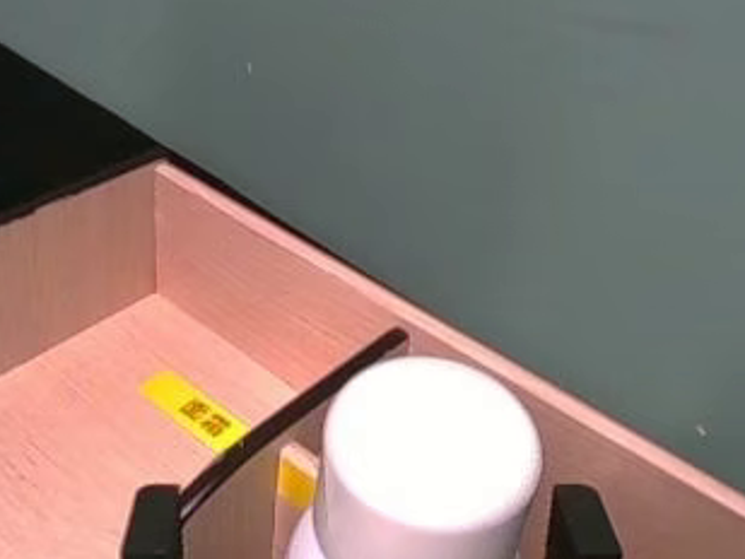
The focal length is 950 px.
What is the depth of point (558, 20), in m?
0.387
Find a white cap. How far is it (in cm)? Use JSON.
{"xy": [432, 451], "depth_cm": 14.8}
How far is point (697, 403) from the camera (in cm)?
40.6
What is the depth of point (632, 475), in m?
0.228
